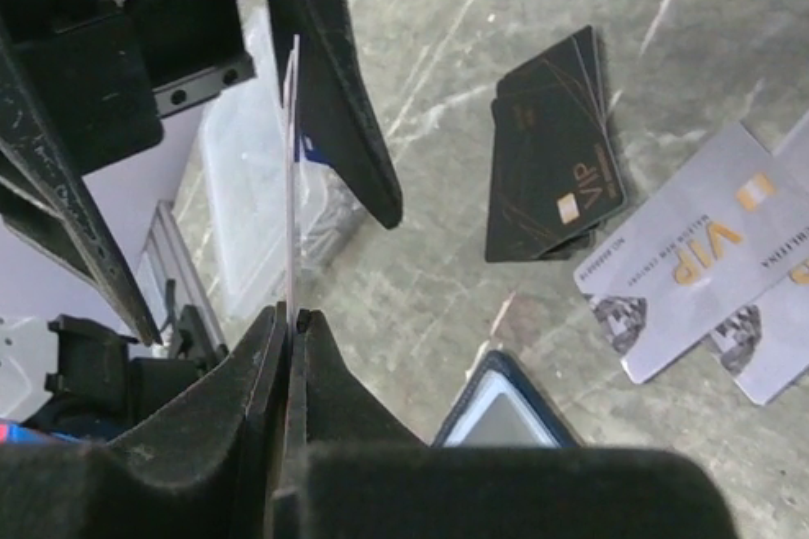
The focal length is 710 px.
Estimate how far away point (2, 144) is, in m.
0.176
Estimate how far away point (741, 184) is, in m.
0.237
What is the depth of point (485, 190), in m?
0.351
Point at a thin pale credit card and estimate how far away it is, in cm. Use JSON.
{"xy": [714, 238], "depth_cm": 24.2}
